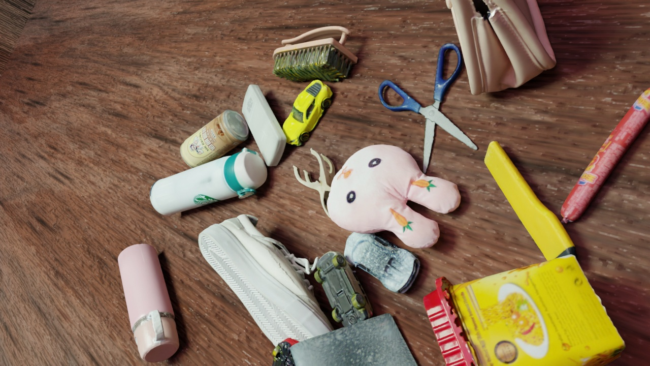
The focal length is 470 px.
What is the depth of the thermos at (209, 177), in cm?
75.8
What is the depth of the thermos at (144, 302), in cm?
75.0
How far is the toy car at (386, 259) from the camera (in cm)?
53.9
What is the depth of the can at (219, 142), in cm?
79.3
